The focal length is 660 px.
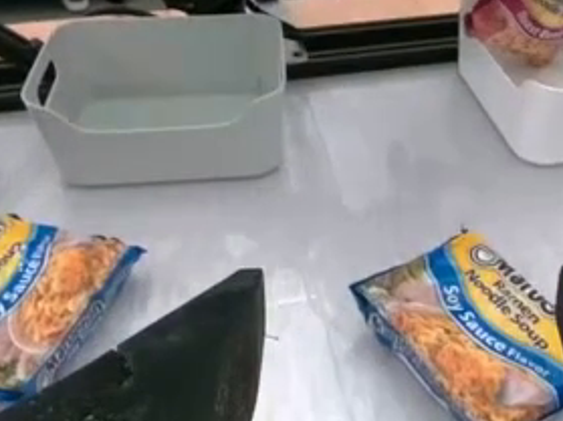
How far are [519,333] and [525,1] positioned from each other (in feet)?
0.988

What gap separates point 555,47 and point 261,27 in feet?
0.867

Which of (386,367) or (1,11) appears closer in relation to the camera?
(386,367)

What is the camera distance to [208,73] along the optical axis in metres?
0.596

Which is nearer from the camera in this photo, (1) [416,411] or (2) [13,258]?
(1) [416,411]

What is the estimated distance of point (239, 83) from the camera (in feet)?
1.977

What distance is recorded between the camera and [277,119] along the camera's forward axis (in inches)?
19.92

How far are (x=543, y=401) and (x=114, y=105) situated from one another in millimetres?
440

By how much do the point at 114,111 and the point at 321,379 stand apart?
330 millimetres

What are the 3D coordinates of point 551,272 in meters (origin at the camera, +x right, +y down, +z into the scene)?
(0.190, 0.044, 0.443)

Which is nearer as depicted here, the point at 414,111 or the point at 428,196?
the point at 428,196

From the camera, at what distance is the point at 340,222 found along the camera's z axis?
0.491 metres

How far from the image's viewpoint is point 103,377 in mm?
70

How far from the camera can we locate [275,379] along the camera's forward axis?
39.4cm

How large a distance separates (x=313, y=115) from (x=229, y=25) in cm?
10.9

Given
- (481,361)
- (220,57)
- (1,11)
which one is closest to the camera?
(481,361)

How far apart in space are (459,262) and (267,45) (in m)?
0.272

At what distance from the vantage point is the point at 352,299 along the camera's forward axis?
436mm

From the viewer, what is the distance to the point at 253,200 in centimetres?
51.2

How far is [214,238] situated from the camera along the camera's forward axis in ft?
1.589

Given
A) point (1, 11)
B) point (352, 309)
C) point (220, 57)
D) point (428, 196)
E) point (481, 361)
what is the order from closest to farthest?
point (481, 361), point (352, 309), point (428, 196), point (220, 57), point (1, 11)

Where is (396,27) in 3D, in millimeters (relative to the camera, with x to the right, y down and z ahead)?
(123, -195, 677)

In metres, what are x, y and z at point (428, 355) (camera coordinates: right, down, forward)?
(0.083, 0.081, 0.360)
